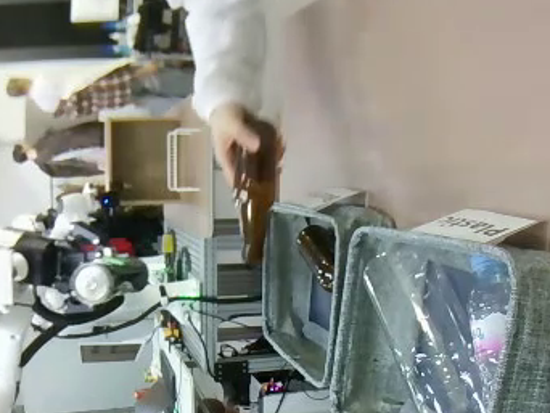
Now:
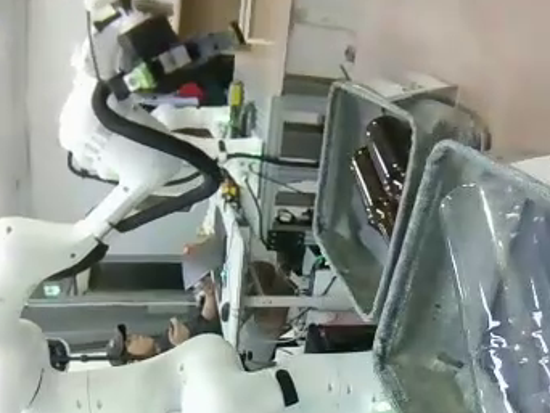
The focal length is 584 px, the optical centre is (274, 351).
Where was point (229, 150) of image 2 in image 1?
[169, 293]
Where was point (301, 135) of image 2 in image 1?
[235, 274]
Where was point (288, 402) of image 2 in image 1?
out of view
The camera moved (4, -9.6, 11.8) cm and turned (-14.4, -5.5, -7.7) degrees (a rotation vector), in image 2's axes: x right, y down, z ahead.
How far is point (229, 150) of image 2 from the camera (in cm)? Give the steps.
Same point in image 1: (169, 293)
Lens distortion: too large to triangulate
Depth by eye ≈ 216.3 cm
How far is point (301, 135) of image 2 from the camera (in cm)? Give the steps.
Same point in image 1: (235, 274)
Lens distortion: too large to triangulate
Depth by eye ≈ 224.1 cm
